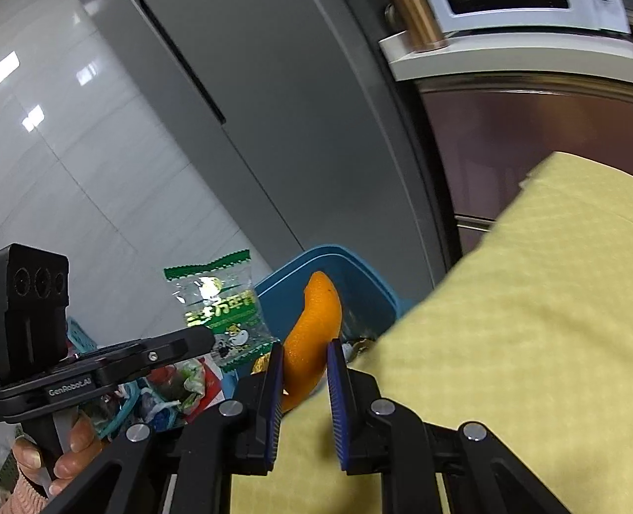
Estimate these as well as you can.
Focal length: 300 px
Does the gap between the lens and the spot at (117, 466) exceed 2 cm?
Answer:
yes
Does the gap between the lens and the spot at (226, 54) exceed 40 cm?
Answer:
yes
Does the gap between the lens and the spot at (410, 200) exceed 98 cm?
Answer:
no
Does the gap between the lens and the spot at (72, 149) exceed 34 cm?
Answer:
yes
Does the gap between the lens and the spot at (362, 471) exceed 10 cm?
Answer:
no
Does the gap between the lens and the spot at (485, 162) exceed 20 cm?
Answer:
yes
